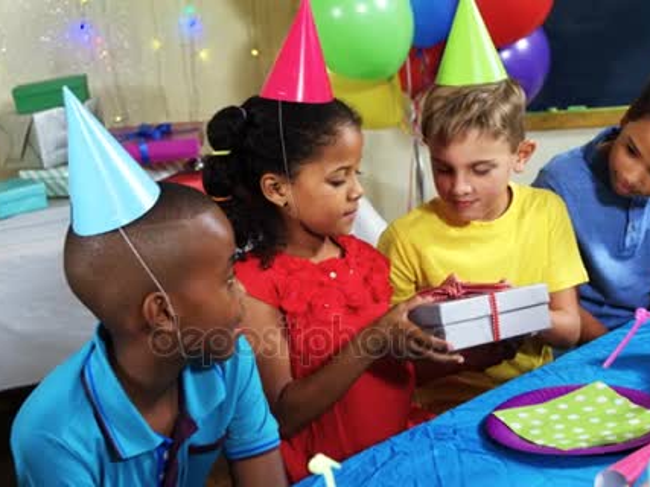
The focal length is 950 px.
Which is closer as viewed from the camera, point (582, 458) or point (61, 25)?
point (582, 458)

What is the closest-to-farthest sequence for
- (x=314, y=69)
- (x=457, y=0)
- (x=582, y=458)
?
(x=582, y=458), (x=314, y=69), (x=457, y=0)

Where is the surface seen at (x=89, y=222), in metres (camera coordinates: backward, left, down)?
(-1.02, 0.25, -0.02)

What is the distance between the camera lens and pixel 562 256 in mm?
1676

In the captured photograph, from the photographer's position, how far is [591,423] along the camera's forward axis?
44.8 inches

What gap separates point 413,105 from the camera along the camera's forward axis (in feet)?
8.21

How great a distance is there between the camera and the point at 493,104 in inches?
63.0

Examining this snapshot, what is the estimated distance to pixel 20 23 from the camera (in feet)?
8.95

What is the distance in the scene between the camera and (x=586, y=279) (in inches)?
65.8

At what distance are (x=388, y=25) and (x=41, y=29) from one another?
109 cm

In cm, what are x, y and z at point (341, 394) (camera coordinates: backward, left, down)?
(-144, -3, 23)

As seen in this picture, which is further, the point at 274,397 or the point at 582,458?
the point at 274,397

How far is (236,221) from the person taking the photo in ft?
4.97

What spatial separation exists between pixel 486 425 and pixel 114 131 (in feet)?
6.04

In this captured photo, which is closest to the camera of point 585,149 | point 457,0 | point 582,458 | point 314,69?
point 582,458

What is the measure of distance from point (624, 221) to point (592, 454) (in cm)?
81

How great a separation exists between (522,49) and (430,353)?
1432 mm

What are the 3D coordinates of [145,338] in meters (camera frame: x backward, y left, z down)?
(-1.10, 0.21, 0.11)

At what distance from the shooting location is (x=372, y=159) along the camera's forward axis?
3.18m

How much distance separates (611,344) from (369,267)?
399 mm

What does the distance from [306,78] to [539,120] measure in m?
1.64

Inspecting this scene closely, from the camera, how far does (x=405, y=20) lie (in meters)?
2.31

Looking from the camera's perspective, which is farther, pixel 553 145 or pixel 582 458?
pixel 553 145
